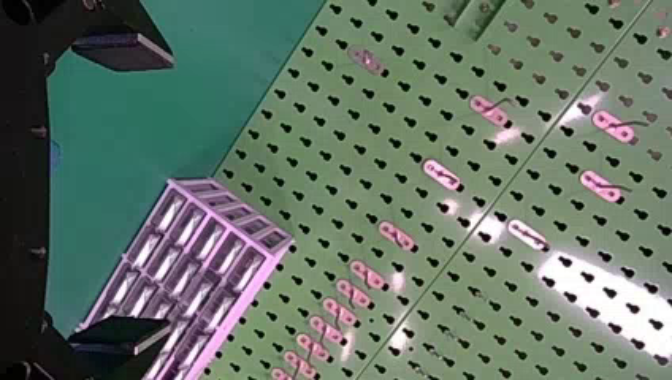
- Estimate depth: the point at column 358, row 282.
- 70.5 cm.
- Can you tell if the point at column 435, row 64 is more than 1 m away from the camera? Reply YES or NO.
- NO.
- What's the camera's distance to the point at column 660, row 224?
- 62.6 cm.
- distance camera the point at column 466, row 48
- 64.7 cm.
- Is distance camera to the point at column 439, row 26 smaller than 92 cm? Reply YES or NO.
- YES.
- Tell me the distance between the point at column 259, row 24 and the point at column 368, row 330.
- 60.5 cm.
